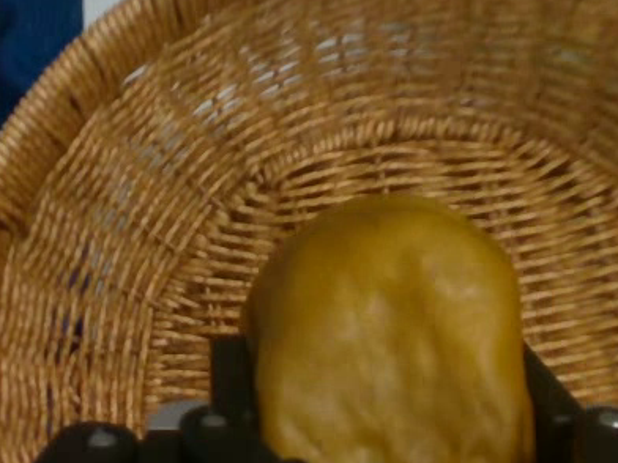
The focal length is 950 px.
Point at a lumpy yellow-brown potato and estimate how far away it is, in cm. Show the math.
Location: (393, 361)
Endpoints: (254, 384), (523, 354)
Apparent span = sqrt((523 - 254)^2 + (384 - 354)^2) = 271 px
True span: about 4.3 cm
Distance = focal length * true span / apparent span = 950 * 4.3 / 271 = 15.1 cm
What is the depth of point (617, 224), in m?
0.298
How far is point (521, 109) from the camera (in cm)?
31.1
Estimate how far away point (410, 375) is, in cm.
14.9
